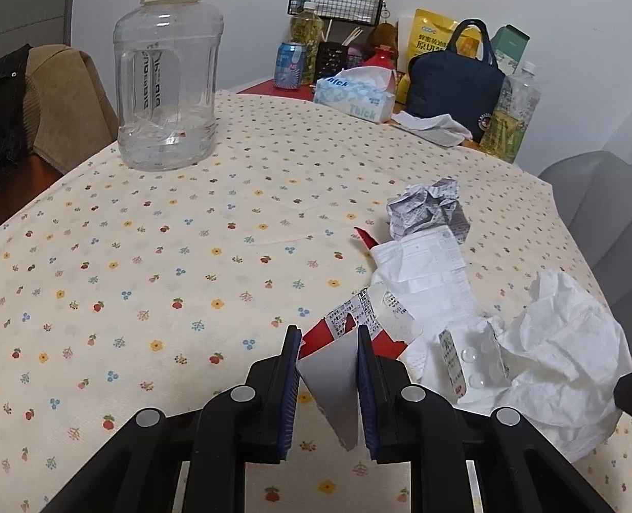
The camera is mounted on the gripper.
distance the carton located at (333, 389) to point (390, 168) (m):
0.341
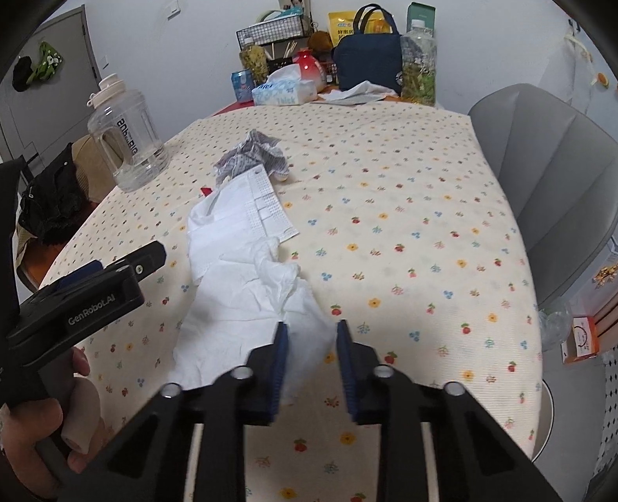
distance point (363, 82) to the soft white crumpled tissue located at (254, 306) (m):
0.601
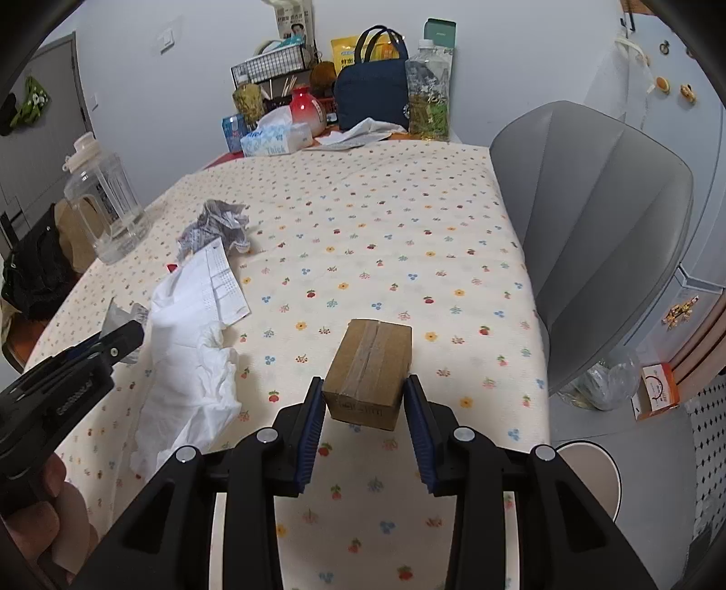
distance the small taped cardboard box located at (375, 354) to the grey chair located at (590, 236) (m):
0.508
